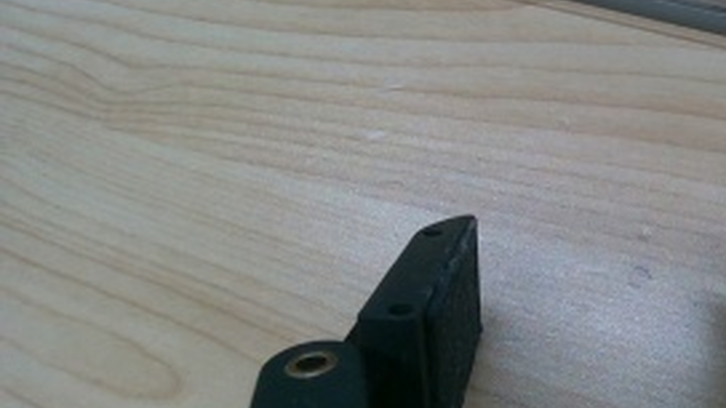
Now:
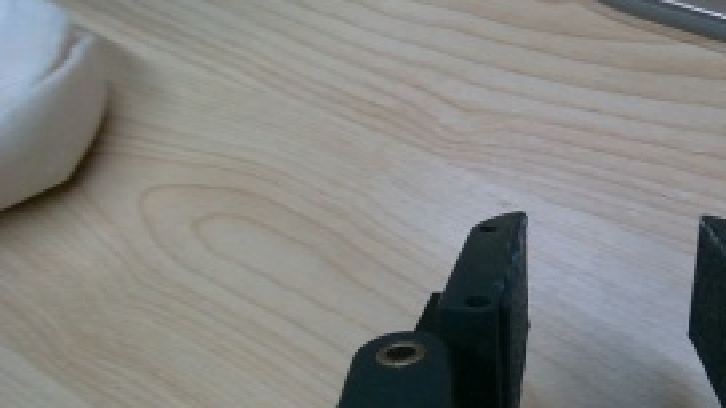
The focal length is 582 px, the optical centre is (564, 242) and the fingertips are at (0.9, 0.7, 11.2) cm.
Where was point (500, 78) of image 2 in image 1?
[180, 28]
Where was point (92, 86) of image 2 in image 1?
out of view
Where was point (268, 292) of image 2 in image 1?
out of view
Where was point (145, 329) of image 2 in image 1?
out of view
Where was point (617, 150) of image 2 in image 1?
[304, 94]
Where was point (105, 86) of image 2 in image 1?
out of view
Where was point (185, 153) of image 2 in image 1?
out of view
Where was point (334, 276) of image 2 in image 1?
out of view
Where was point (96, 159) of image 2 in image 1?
out of view
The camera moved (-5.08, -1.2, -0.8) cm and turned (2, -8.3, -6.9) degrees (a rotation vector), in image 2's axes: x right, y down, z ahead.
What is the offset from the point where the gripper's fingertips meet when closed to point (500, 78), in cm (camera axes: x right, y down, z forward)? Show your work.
Match in image 1: (180, 28)
Lens distortion: small
With the camera's turn undone = (180, 28) rotated by (-2, 8.3, 6.9) degrees = (319, 30)
Disparity in x = 319 − 500 = -181 px
Pixels from centre = 319 − 564 = -245 px
Depth = (focal length × move right − pixels from centre × move ahead) / disparity = (582 × (-5.08) − (-245) × (-0.8)) / (-181) = (-2956.56 − 196) / (-181) = -3152.56 / (-181) = 17.4 cm
Right of the camera = (x − centre x) × depth / focal length = (500 − 564) × 17.4 / 582 = -1.9 cm
Down from the camera = (y − centre y) × depth / focal length = (78 − 242) × 17.4 / 582 = -4.9 cm
From the fingertips = (right, down, depth) − fingertips = (-1.9, -4.9, 17.4) − (0.9, 0.7, 11.2) = (-2.8, -5.6, 6.2) cm
Between the fingers? no
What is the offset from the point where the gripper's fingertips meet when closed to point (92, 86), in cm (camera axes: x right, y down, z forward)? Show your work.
Match in image 1: out of view, so can't triangulate
Depth ≈ 16.4 cm
Right of the camera ≈ -13.5 cm
Down from the camera ≈ -4.4 cm
From the fingertips = (right, down, depth) − fingertips = (-13.5, -4.4, 16.4) − (0.9, 0.7, 11.2) = (-14.4, -5.1, 5.2) cm
Between the fingers? no
